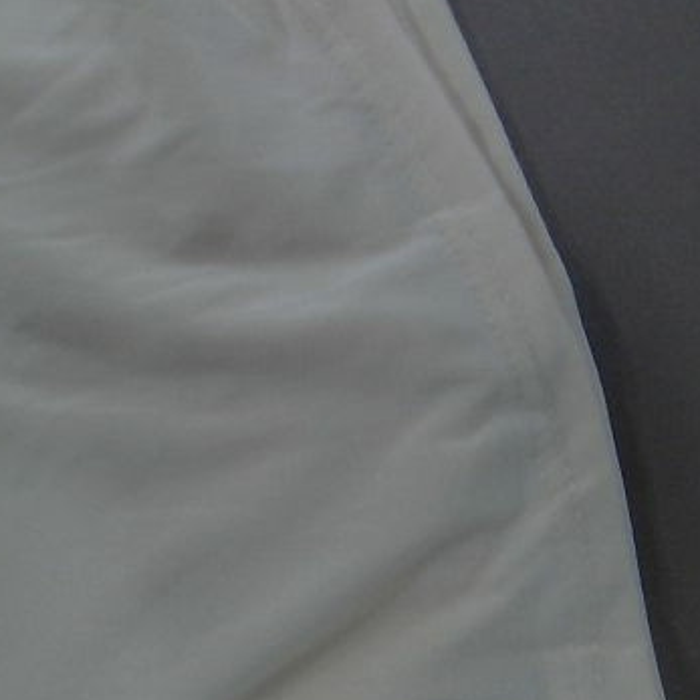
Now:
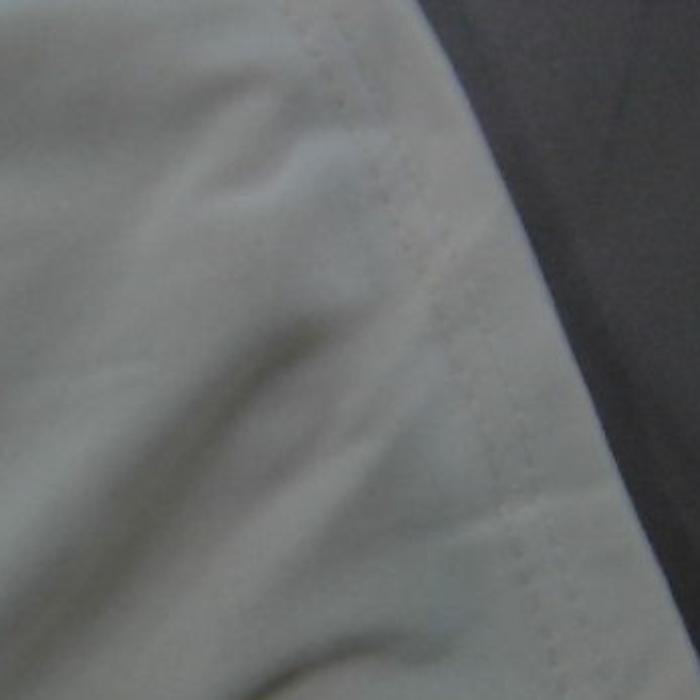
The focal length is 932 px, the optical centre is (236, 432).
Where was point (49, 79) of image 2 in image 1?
[354, 352]
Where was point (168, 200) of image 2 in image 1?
[410, 435]
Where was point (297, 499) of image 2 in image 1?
[452, 617]
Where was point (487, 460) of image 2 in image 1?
[566, 618]
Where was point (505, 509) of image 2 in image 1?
[571, 648]
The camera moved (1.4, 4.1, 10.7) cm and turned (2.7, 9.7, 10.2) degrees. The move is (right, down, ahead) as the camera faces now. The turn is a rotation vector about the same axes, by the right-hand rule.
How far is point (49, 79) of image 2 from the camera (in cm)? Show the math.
Same point in image 1: (354, 352)
Lens distortion: small
With the camera's turn undone = (354, 352) rotated by (-2.7, -9.7, -10.2) degrees = (184, 391)
Shift in y = 391 − 79 = 312 px
Pixels from centre = 391 − 432 = -41 px
Depth = (focal length × move down − pixels from centre × move ahead) / shift = (932 × 4.1 − (-41) × 10.7) / 312 = (3821.2 − (-438.7)) / 312 = 4259.9 / 312 = 13.7 cm
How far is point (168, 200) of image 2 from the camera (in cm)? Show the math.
Same point in image 1: (410, 435)
Lens distortion: small
With the camera's turn undone = (410, 435) rotated by (-2.7, -9.7, -10.2) degrees = (253, 462)
Shift in y = 462 − 200 = 262 px
Pixels from centre = 462 − 432 = 30 px
Depth = (focal length × move down − pixels from centre × move ahead) / shift = (932 × 4.1 − 30 × 10.7) / 262 = (3821.2 − 321) / 262 = 3500.2 / 262 = 13.4 cm
